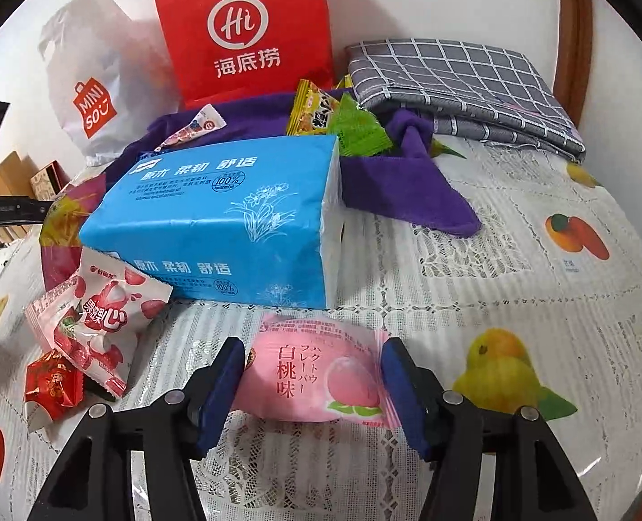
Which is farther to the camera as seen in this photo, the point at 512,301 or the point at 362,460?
the point at 512,301

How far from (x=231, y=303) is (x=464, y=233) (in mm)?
150

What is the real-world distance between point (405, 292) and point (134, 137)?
1.513ft

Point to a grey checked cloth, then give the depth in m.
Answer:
[457,87], 0.267 m

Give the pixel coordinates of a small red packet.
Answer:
(54, 382)

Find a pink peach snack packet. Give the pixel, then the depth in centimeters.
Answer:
(317, 380), 9.4 centimeters

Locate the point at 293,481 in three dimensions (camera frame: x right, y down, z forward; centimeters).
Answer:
(-1.0, 8.6, 8.3)

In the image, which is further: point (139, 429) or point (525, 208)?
point (525, 208)

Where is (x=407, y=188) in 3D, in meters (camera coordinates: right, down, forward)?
(0.056, -0.047, 0.171)

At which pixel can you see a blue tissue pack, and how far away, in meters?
[227,222], 0.107 meters

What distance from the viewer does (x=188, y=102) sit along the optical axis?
34.1 cm

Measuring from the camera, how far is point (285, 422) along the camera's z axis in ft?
0.33

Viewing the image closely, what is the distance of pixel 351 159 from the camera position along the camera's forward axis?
0.17m

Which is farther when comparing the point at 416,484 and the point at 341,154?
the point at 341,154

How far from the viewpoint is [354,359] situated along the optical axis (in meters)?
0.10

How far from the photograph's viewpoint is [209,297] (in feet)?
0.47

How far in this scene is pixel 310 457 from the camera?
0.09 meters

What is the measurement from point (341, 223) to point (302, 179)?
55 millimetres

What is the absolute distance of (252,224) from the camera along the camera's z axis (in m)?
0.11

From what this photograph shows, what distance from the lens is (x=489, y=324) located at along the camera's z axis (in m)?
0.12

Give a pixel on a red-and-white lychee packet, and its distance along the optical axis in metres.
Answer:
(97,321), 0.114 metres

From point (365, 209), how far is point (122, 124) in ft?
1.35
